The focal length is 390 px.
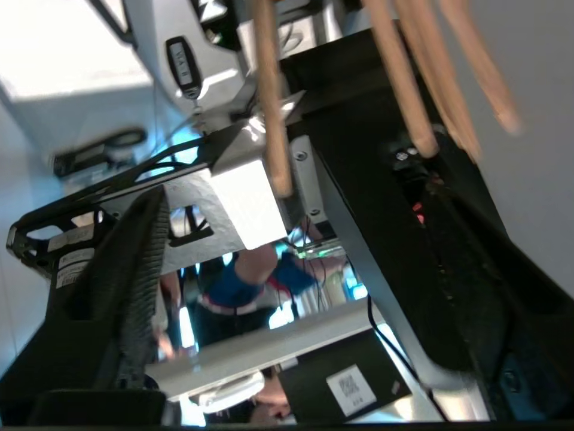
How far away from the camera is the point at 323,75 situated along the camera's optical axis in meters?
0.395

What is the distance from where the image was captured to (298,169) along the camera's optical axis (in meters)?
0.371

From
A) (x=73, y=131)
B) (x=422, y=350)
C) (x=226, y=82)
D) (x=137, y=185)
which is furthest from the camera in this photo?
(x=73, y=131)

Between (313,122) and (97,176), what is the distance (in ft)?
3.936

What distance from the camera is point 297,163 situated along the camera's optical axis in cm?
36.5

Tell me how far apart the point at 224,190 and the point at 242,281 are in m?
1.043

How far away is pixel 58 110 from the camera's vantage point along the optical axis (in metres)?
1.041

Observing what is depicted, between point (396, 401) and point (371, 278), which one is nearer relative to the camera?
point (371, 278)

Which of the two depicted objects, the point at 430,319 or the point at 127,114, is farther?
the point at 127,114

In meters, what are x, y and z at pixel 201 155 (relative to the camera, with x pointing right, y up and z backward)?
(-0.080, 0.055, -0.359)

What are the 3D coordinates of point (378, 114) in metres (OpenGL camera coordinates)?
(0.079, 0.089, -0.349)

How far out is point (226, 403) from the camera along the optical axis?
0.872 m

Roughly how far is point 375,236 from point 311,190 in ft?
0.413

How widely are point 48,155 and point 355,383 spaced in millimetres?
1128

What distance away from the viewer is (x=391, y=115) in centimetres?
34.7

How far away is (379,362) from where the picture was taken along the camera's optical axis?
99.5 cm

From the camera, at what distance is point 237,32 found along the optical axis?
24.79 inches
